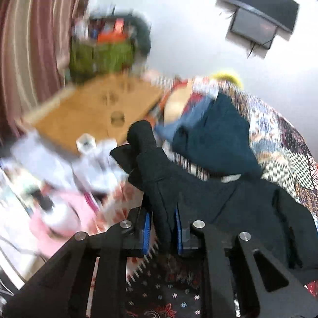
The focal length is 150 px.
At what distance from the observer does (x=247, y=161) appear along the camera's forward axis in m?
0.357

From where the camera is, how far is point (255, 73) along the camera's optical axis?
105.2cm

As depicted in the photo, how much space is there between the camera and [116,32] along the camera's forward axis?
0.897 meters

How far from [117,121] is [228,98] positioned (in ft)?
1.288

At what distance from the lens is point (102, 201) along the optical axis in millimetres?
319

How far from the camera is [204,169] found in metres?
0.346

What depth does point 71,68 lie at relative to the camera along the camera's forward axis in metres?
1.167

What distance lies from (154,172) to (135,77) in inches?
32.34

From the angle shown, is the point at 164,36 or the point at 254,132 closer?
the point at 254,132

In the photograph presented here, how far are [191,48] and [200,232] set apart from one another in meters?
1.558

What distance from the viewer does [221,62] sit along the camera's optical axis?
112.5 centimetres

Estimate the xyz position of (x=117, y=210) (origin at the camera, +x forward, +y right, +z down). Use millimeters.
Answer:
(231, -68, 85)

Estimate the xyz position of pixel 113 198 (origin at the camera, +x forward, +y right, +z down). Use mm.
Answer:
(250, -79, 69)

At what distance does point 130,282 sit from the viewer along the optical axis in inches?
5.97

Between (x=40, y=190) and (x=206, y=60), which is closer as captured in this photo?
(x=40, y=190)

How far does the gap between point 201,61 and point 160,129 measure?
1.259m

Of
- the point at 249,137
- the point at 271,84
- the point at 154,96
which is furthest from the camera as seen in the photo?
the point at 271,84
